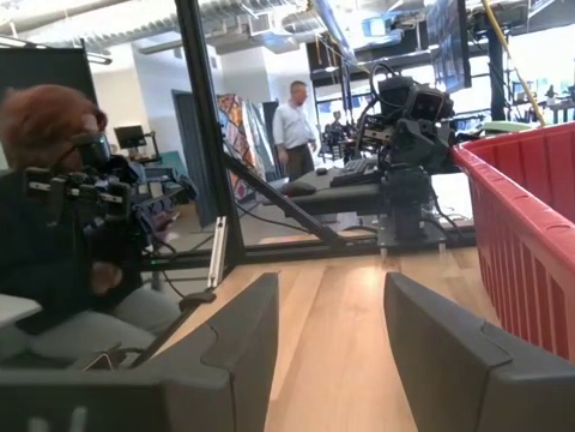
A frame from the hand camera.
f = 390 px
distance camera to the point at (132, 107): 5.57 m
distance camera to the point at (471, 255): 0.67 m
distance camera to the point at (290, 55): 5.94 m
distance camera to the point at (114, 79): 5.52 m
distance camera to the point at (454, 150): 0.52 m
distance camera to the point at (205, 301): 0.66 m
